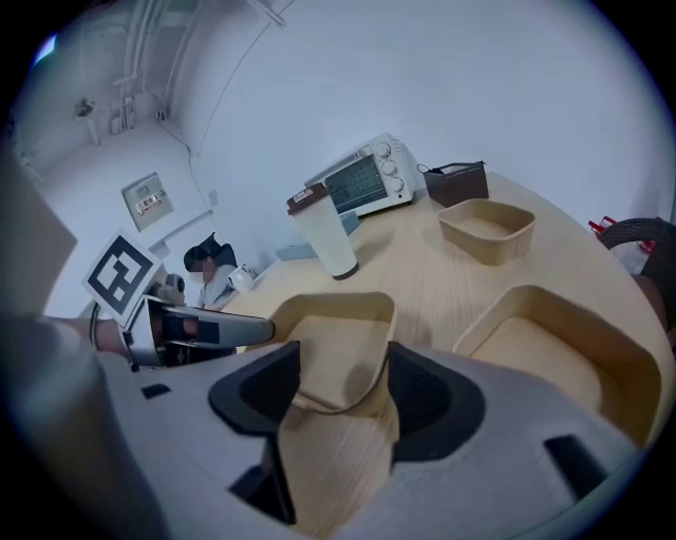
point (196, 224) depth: 155 centimetres
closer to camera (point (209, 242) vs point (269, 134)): point (269, 134)
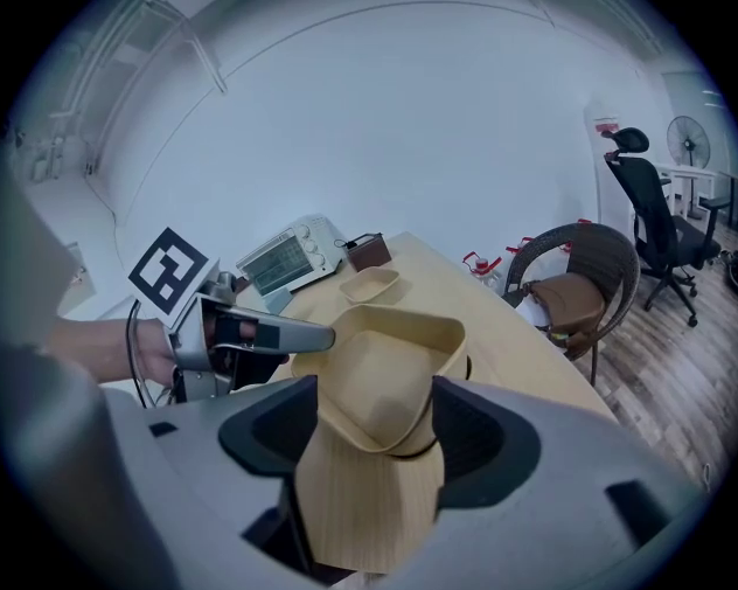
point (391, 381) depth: 15 centimetres
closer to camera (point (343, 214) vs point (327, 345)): point (327, 345)
